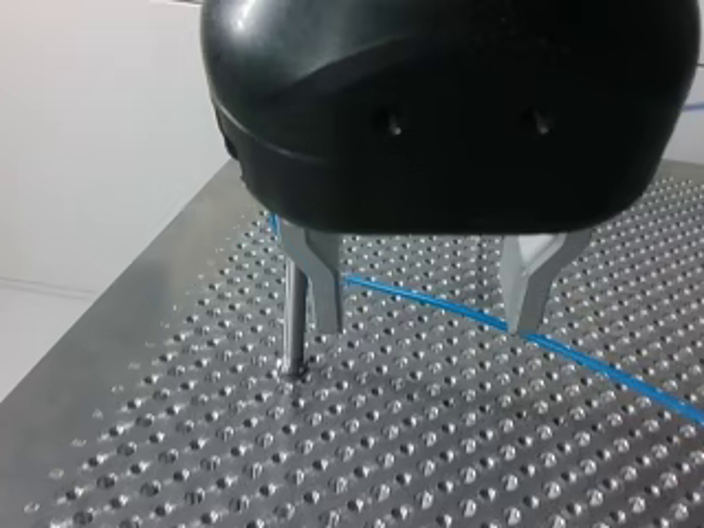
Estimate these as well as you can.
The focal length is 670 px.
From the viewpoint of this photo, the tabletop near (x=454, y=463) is 32 cm away.
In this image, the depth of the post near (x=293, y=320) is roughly 36 cm.
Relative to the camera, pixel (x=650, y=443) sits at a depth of 35 cm.
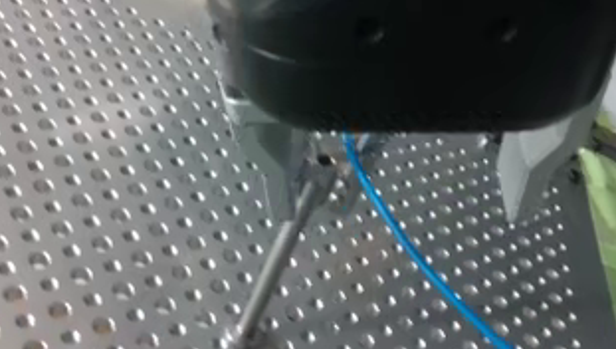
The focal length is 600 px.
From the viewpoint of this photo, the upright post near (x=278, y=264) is 25 cm away.
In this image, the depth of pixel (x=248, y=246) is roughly 33 cm.
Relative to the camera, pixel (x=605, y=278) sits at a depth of 40 cm.
